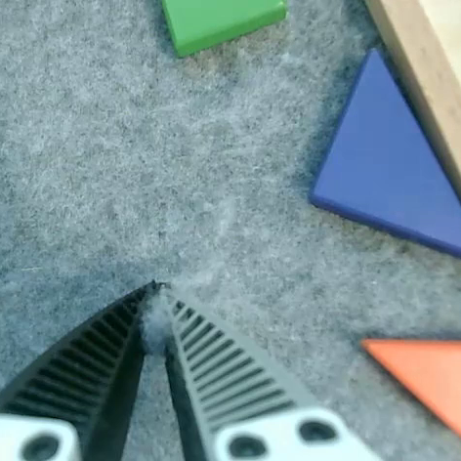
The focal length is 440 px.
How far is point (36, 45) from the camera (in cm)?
15.1
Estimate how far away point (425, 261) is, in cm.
12.2
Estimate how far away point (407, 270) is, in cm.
12.3
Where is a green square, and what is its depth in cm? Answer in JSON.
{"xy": [219, 18], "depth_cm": 13.2}
